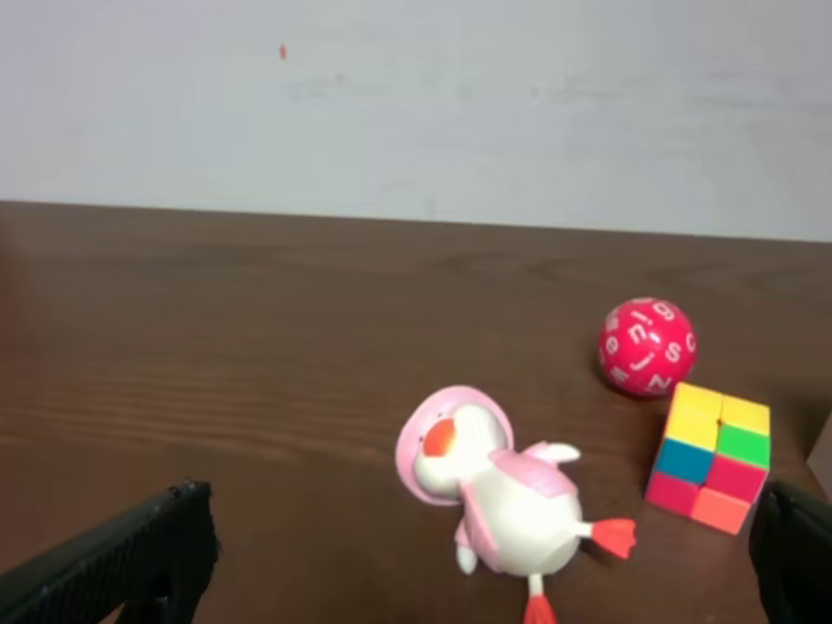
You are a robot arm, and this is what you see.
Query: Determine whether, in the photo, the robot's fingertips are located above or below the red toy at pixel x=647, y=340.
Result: Below.
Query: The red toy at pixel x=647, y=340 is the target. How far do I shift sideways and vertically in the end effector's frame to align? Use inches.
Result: right 4.1, down 3.7
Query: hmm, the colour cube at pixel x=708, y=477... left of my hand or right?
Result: right
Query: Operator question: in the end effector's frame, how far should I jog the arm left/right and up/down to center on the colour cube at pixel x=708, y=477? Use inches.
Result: right 4.5, down 4.8
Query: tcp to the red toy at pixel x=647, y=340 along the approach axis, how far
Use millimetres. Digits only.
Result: 232
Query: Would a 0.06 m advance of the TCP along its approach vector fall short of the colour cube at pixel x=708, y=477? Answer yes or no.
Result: Yes.
